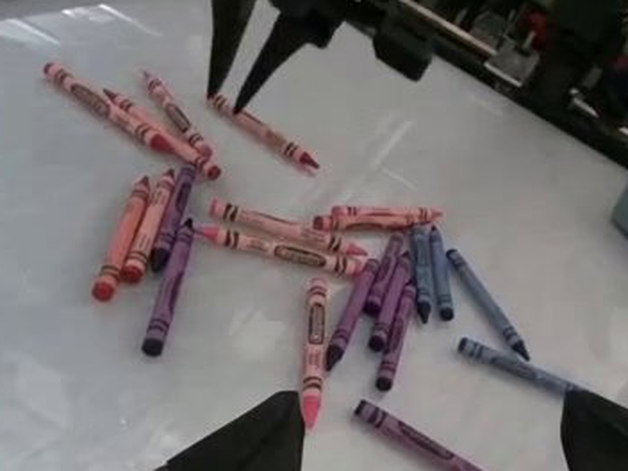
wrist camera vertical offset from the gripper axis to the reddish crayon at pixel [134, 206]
Up by 0.015 meters.
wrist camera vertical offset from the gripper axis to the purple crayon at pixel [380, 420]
Down by 0.066 meters.
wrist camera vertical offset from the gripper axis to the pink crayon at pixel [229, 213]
Up by 0.006 meters.
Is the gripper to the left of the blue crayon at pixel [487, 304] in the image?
Yes.
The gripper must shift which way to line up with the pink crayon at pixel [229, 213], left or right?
Left.
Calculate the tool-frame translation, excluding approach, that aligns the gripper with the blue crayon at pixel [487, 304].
Right by 0.052 meters / down by 0.052 meters.
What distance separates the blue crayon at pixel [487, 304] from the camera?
0.335 meters.
